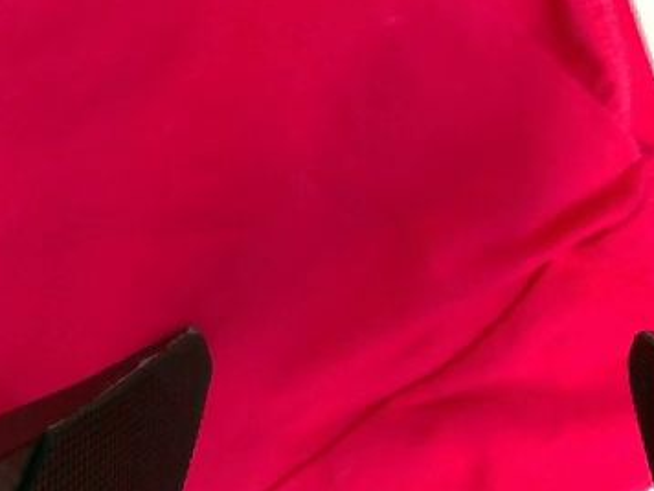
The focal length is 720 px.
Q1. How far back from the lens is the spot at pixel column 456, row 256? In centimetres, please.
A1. 18.8

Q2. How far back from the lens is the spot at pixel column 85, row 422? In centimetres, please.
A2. 10.1

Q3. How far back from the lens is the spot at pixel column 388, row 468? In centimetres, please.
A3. 19.8

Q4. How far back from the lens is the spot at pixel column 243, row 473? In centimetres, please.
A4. 18.6

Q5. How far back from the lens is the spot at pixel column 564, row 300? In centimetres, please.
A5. 19.7

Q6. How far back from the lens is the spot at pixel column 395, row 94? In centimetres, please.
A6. 17.5

